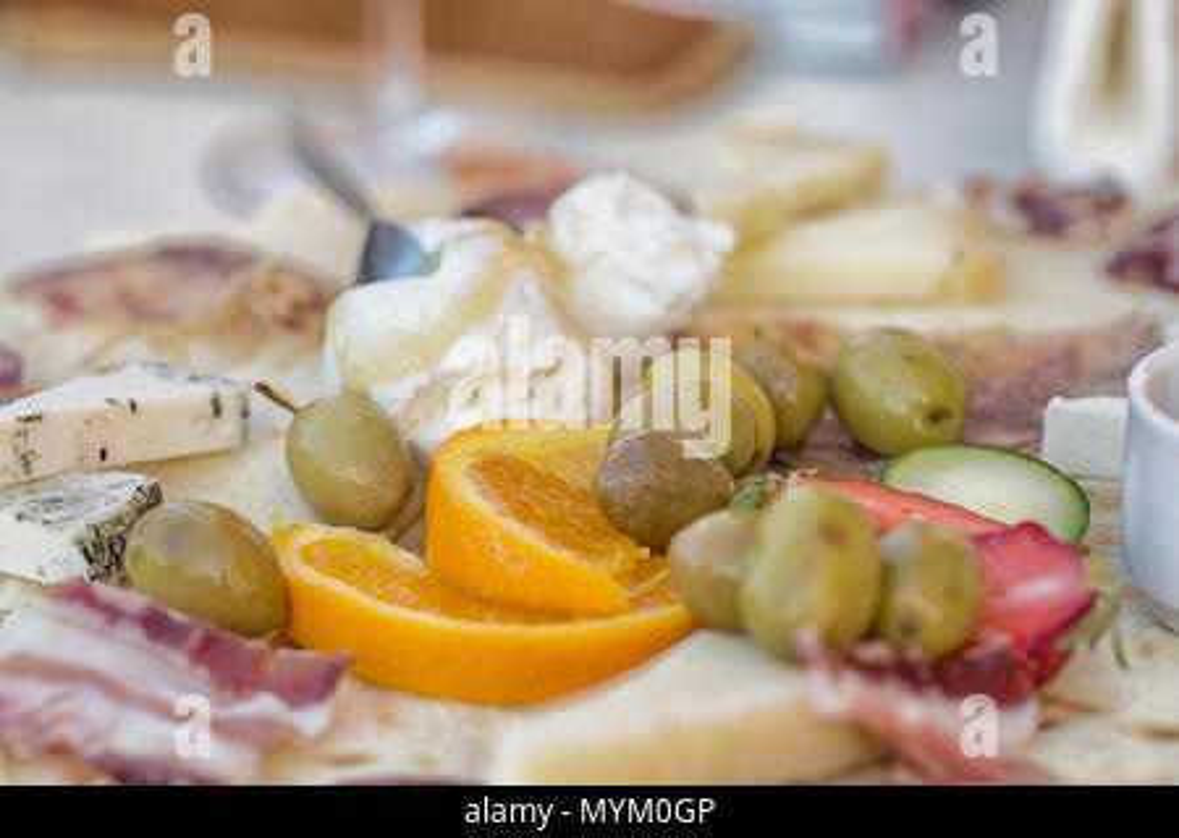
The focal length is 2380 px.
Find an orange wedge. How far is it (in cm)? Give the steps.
Pixel: (451, 624)
Edge pixels: (289, 587), (651, 655)
Size in pixels = √((651 - 289)² + (655 - 587)²) = 368 px
Actual size ≈ 6.2 cm
Distance from the camera = focal length · actual size / size in pixels = 2380 · 6.2 / 368 = 40.1 cm
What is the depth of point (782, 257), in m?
0.61
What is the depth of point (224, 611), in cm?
40.5
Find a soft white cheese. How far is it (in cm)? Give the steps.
Pixel: (465, 339)
Edge pixels: (328, 331), (585, 346)
Size in pixels = √((585 - 328)² + (346 - 331)²) = 257 px
Actual size ≈ 5.2 cm
Distance from the camera = focal length · actual size / size in pixels = 2380 · 5.2 / 257 = 48.2 cm
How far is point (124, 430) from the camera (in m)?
0.48
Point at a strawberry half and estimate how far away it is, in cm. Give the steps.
Pixel: (1010, 572)
Edge pixels: (803, 477), (1093, 635)
Size in pixels = √((1093 - 803)² + (635 - 477)²) = 330 px
Actual size ≈ 5.4 cm
Distance from the camera = focal length · actual size / size in pixels = 2380 · 5.4 / 330 = 38.9 cm
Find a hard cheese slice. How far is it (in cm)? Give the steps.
Pixel: (687, 726)
Edge pixels: (501, 739), (873, 742)
Size in pixels = √((873 - 501)² + (742 - 739)²) = 372 px
Actual size ≈ 5.8 cm
Distance from the camera = focal length · actual size / size in pixels = 2380 · 5.8 / 372 = 37.1 cm
